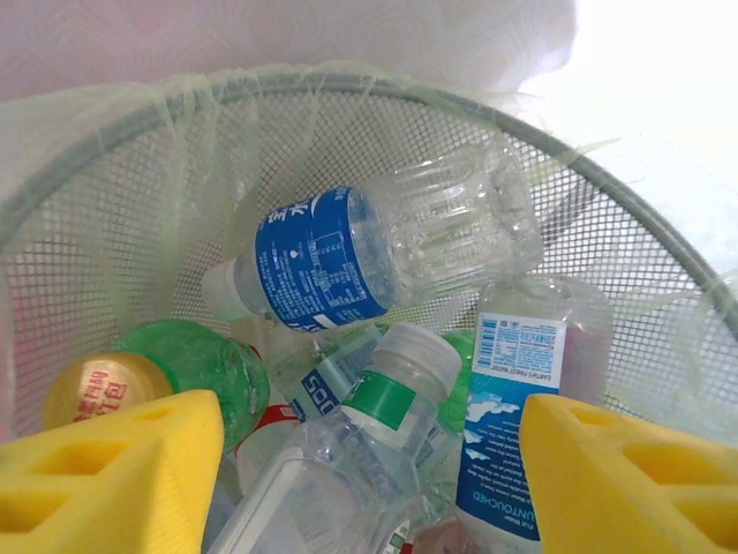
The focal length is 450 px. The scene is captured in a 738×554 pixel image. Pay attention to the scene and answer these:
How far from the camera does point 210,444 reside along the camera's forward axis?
3.51 inches

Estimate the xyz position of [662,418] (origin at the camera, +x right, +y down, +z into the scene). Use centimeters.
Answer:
(13.6, 6.6, 20.6)

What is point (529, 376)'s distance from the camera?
0.191 metres

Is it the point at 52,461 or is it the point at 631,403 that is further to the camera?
the point at 631,403

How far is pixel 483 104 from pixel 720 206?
0.367 ft

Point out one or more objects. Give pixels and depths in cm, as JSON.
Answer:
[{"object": "blue label", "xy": [322, 259], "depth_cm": 19.2}]

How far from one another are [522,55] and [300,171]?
0.527ft

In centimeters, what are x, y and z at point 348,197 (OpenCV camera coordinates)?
(-0.8, -3.4, 20.0)

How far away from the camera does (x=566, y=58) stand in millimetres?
267

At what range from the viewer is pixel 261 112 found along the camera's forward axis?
0.577 feet

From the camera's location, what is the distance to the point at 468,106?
205 millimetres

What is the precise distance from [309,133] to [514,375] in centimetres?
13.6

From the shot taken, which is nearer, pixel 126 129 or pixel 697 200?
pixel 126 129

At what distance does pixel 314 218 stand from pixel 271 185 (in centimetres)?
2.3

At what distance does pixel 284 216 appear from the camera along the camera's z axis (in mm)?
204

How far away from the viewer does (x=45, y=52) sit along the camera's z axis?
242 millimetres

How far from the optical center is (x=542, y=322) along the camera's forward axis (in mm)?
195

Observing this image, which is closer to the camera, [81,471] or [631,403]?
[81,471]
